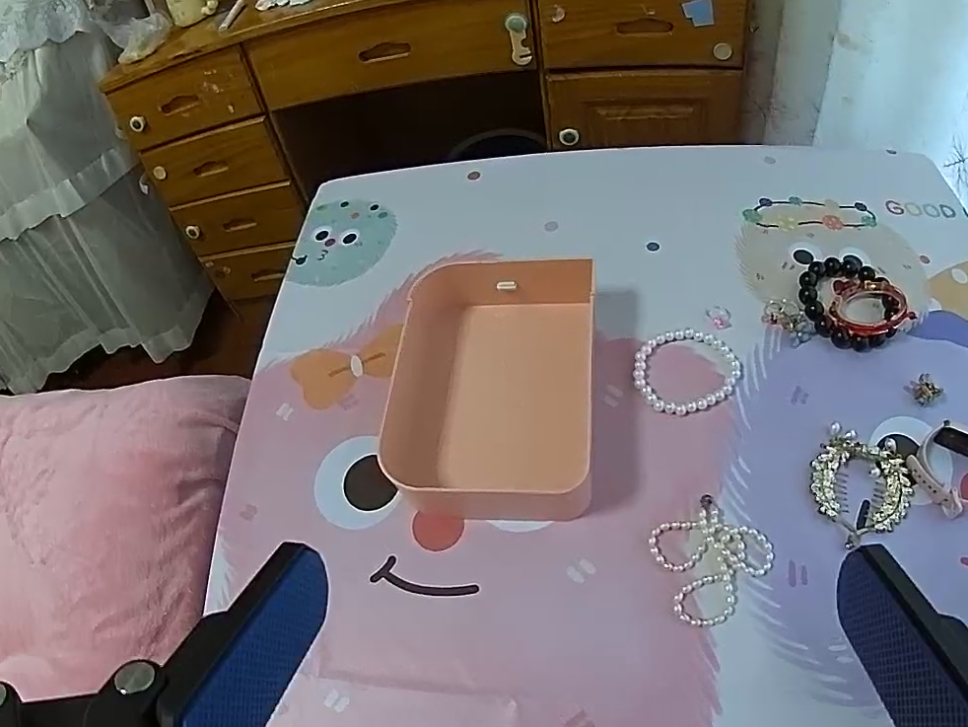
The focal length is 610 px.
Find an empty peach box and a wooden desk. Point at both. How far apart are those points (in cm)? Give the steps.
Empty peach box: pixel (493, 391), depth ≈ 41.9 cm
Wooden desk: pixel (432, 36), depth ≈ 82.5 cm
Difference across the image ≈ 57.0 cm
Depth difference = 82.5 - 41.9 = 40.6 cm
Total distance = √(difference across the image² + depth difference²) = √(57.0² + 40.6²) = 70.0 cm
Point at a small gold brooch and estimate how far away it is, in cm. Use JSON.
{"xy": [927, 388], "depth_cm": 38.4}
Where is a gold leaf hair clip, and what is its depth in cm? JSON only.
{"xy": [861, 479], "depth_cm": 36.2}
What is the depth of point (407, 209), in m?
0.541
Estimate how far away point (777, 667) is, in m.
0.303
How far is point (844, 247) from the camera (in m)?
0.482
